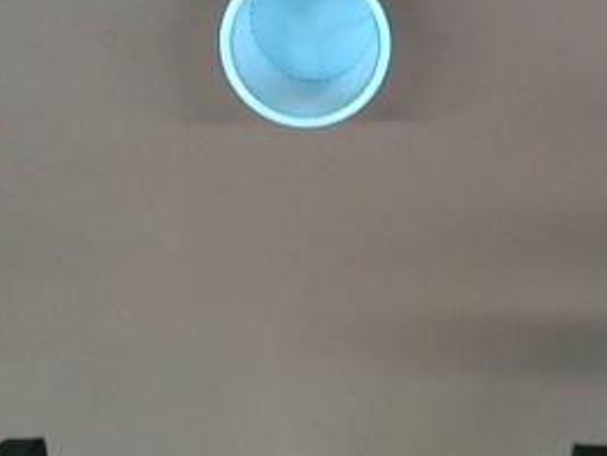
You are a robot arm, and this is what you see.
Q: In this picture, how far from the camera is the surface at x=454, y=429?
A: 26.1 inches
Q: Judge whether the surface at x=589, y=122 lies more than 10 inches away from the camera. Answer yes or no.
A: yes
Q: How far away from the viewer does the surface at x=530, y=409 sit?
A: 25.7 inches
